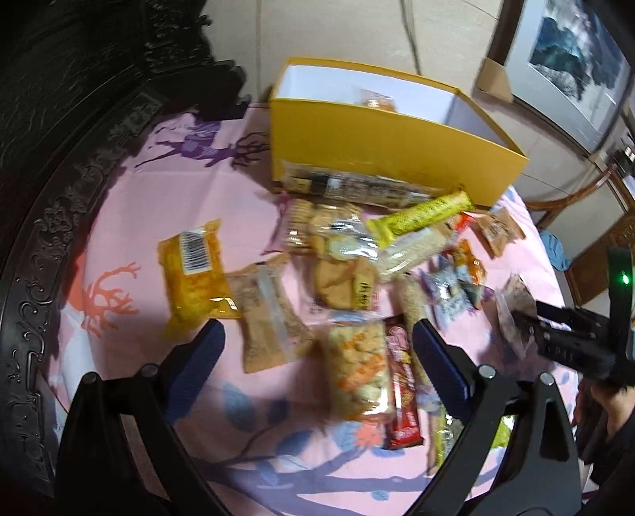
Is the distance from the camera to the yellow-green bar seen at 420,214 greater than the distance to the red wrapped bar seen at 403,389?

Yes.

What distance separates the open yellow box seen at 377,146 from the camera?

About 22.7cm.

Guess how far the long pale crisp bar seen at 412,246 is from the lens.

23.2cm from the camera.

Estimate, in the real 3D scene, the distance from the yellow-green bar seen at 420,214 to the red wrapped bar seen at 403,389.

Best guess: 18.0cm.

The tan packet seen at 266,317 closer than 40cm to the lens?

Yes.

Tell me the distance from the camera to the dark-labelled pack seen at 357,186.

23.6cm or so.

